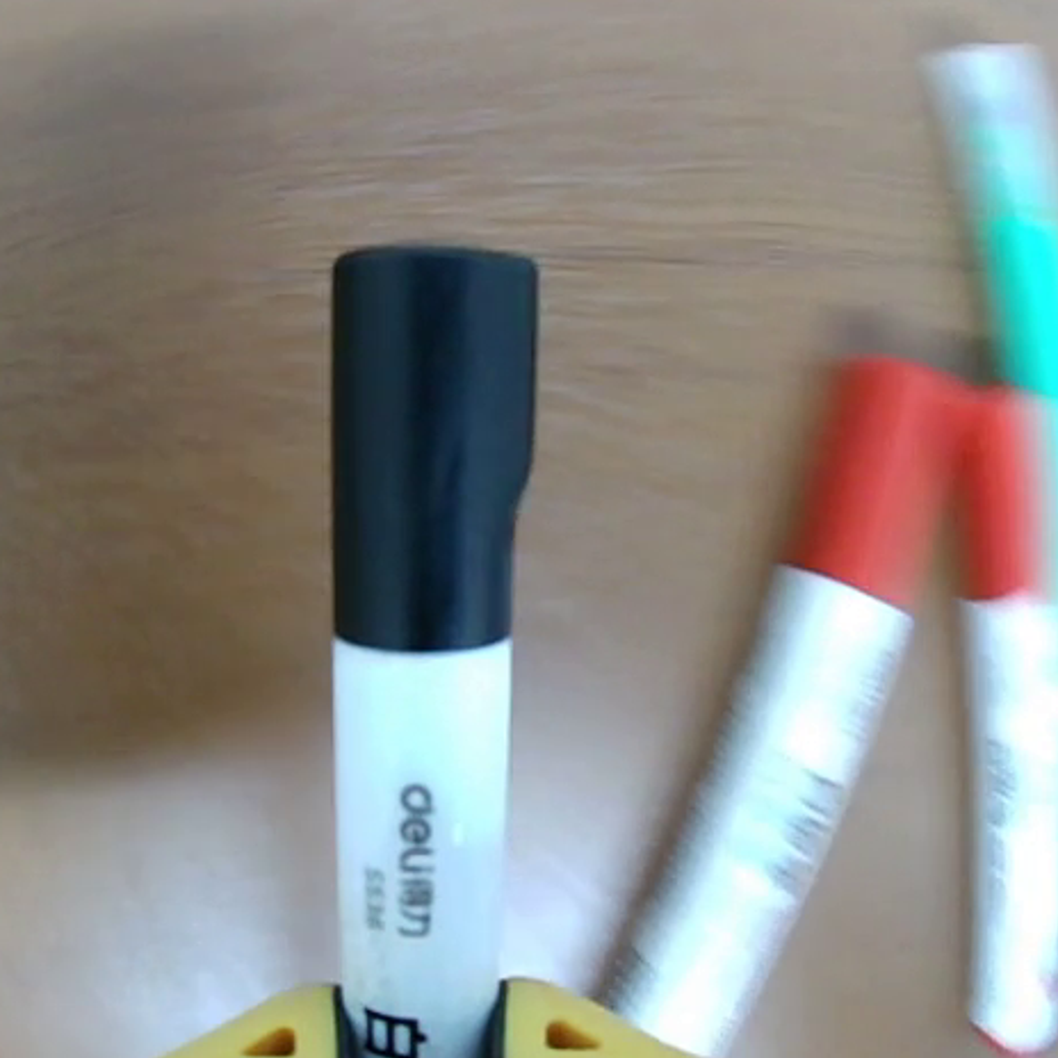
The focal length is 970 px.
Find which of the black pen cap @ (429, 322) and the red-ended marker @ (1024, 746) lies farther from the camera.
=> the red-ended marker
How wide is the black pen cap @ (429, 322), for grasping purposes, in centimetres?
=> I'd say 1.4 cm.
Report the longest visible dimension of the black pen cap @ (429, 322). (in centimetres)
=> Looks like 2.9 cm.
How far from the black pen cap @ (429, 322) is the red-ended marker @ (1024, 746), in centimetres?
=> They're about 14.6 cm apart.
